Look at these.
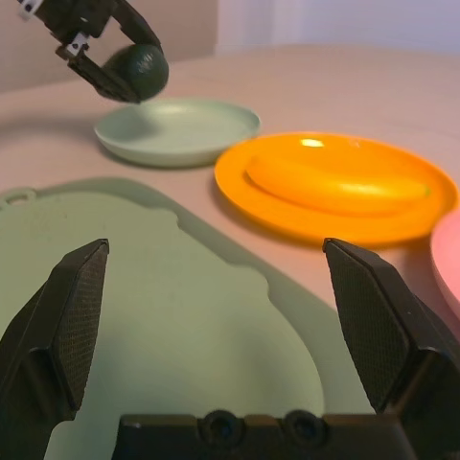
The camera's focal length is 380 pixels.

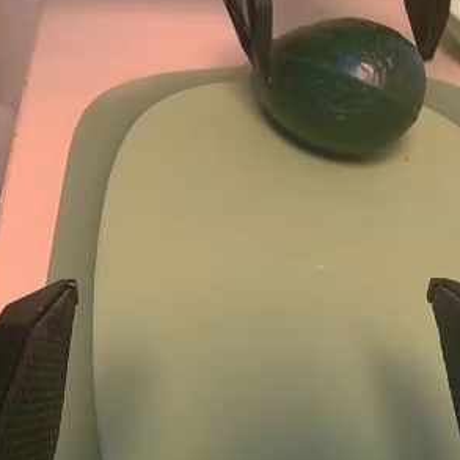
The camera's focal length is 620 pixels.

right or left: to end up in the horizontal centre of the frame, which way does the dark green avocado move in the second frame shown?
left

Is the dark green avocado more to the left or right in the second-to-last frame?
left

